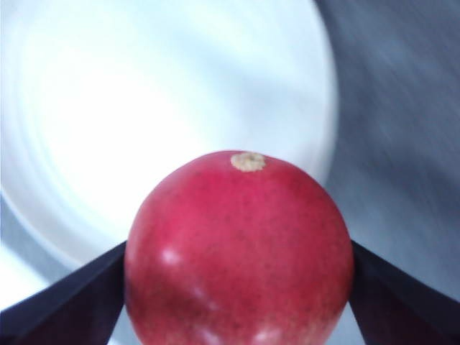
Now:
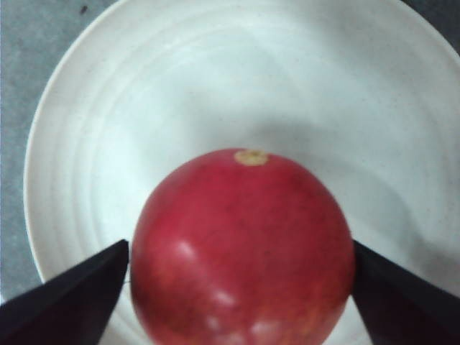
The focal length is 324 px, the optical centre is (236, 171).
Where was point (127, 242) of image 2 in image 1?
on the gripper
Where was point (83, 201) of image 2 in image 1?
[26, 131]
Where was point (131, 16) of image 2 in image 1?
out of view
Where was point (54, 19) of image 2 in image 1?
out of view
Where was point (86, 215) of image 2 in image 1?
[31, 142]
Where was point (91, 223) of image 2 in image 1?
[37, 148]
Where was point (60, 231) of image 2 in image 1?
[13, 157]
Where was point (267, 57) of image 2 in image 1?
out of view
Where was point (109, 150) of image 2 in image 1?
[36, 84]
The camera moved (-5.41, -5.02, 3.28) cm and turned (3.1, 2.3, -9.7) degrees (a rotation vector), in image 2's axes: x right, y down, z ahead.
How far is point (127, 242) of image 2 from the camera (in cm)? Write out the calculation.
Same point in image 1: it moves with the camera, so can't triangulate
Depth by eye ≈ 12.2 cm
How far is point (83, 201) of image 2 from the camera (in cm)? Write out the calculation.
Same point in image 1: (26, 131)
Lens distortion: small
With the camera's turn undone = (26, 131) rotated by (-3.1, -2.3, 9.7) degrees = (17, 111)
Disparity in y = 111 − 201 = -90 px
Pixels from centre = 111 − 171 = -60 px
Depth = (focal length × move down − pixels from centre × move ahead) / disparity = (324 × (-5.02) − (-60) × 3.28) / (-90) = (-1626.48 − (-196.8)) / (-90) = -1429.68 / (-90) = 15.9 cm
